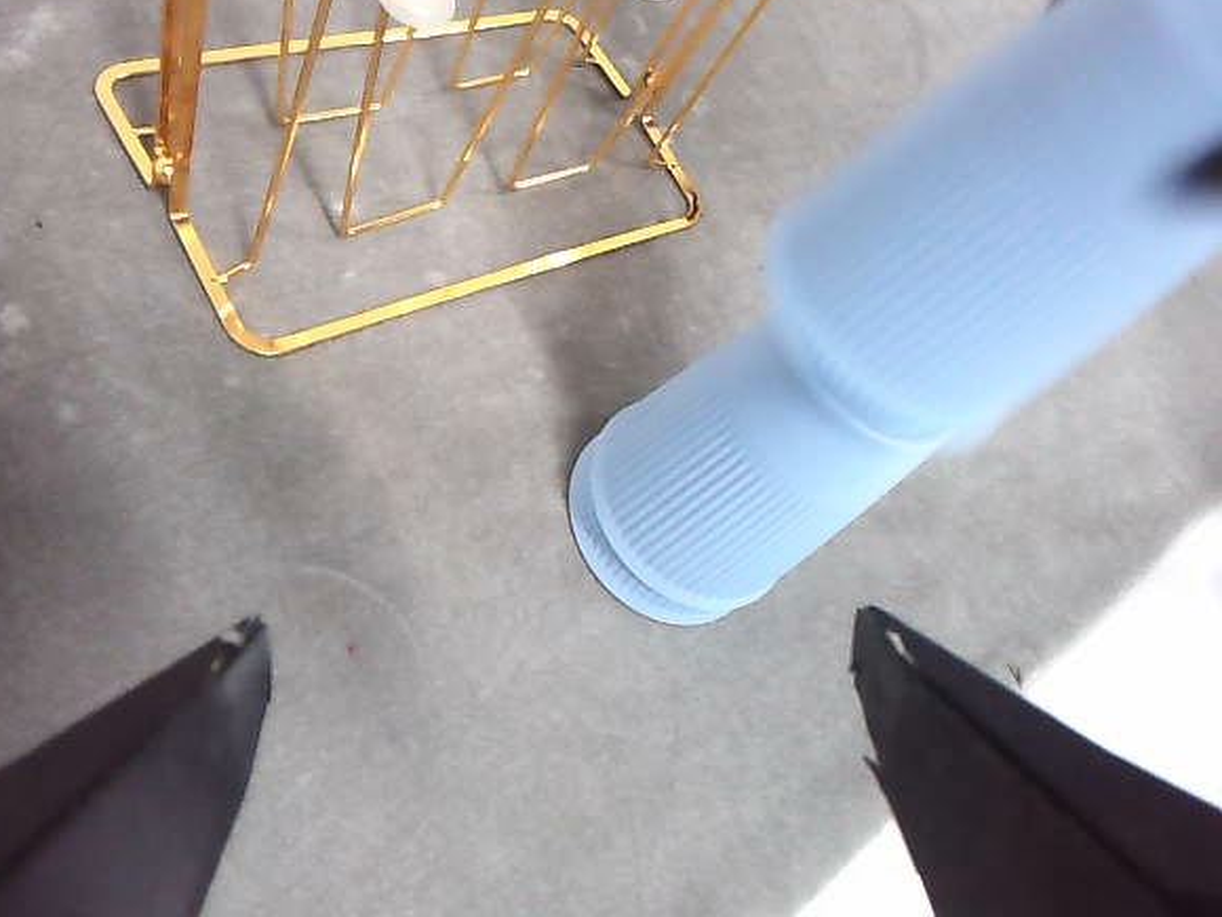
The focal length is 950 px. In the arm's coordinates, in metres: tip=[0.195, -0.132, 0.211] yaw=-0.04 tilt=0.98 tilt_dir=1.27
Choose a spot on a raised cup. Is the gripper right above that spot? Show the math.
Raised cup: at (1010, 243)
Spot straight below the gripper: (334, 859)
Gap right in the picture ≈ 0.100 m
Gap up in the picture ≈ 0.098 m
Picture right, in the arm's axes = (cos(yaw), sin(yaw)) = (cos(-0.04), sin(-0.04)) = (0.999, -0.040)
Picture up, in the arm's axes = (-sin(yaw), cos(yaw)) = (0.040, 0.999)
Move = gap right * picture right + gap up * picture up = 0.100 * (0.999, -0.040) + 0.098 * (0.040, 0.999) = (0.104, 0.094) m
Target = tip + move = (0.195, -0.132) + (0.104, 0.094) = (0.299, -0.038) m
Distance to move = sqrt(0.104^2 + 0.094^2) = 0.140 m
Lined up (within 0.02 m)? 0.140 >= 0.02, so no
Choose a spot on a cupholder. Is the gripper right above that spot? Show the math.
Cupholder: at (420, 296)
Spot straight below the gripper: (334, 859)
Gap right in the picture ≈ 0.005 m
Gap up in the picture ≈ 0.195 m
Picture right, in the arm's axes = (cos(yaw), sin(yaw)) = (cos(-0.04), sin(-0.04)) = (0.999, -0.040)
Picture up, in the arm's axes = (-sin(yaw), cos(yaw)) = (0.040, 0.999)
Move = gap right * picture right + gap up * picture up = 0.005 * (0.999, -0.040) + 0.195 * (0.040, 0.999) = (0.013, 0.195) m
Target = tip + move = (0.195, -0.132) + (0.013, 0.195) = (0.208, 0.063) m
Distance to move = sqrt(0.013^2 + 0.195^2) = 0.195 m
Lined up (within 0.02 m)? 0.195 >= 0.02, so no
